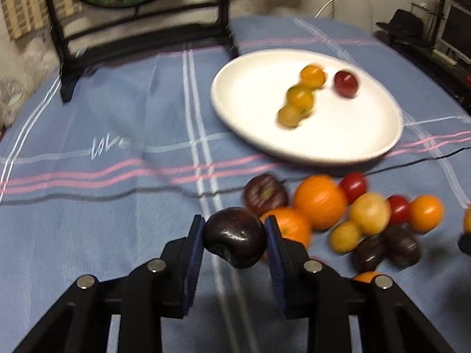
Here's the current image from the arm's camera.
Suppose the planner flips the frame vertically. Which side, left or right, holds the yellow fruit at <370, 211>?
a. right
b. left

a

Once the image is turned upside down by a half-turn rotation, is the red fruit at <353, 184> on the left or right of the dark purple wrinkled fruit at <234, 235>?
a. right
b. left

b

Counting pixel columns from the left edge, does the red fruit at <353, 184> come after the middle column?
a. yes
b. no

a

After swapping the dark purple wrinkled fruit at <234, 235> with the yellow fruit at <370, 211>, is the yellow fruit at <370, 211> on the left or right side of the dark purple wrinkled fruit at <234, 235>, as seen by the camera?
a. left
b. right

a

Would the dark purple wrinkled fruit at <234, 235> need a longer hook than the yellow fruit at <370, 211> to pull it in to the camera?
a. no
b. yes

a

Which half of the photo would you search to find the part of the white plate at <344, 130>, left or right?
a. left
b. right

b

